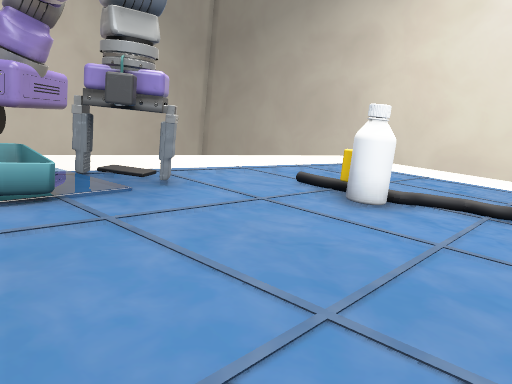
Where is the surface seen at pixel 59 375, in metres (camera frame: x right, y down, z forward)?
(-0.068, 0.063, 0.138)

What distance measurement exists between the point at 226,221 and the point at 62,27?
2.364 meters

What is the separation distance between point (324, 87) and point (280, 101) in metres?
0.343

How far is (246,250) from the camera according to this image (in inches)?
11.42

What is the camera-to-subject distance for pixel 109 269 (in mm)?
231

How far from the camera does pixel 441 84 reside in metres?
2.046

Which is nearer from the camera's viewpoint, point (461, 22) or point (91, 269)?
point (91, 269)

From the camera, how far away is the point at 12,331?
0.160 m

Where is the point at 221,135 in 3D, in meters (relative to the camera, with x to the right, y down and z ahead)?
(-0.266, -0.436, 3.078)

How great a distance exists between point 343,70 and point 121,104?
2135 millimetres

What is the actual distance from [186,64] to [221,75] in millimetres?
271

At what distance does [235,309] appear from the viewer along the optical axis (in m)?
0.199

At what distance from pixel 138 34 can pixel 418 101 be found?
77.03 inches

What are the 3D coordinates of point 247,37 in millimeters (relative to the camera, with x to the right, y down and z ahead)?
(-61, -1102, 2846)

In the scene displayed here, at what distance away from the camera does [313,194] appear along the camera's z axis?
558 mm

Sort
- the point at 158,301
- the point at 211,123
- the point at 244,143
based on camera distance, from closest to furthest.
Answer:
the point at 158,301 < the point at 244,143 < the point at 211,123

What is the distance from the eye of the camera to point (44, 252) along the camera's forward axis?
9.67 inches

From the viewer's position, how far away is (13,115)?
2146mm

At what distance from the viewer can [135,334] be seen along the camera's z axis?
0.168 metres

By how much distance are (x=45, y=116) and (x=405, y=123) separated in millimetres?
2016

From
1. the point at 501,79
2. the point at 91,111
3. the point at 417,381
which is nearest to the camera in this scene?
the point at 417,381

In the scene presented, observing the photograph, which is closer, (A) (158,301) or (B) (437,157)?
(A) (158,301)

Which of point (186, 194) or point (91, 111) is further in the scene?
point (91, 111)
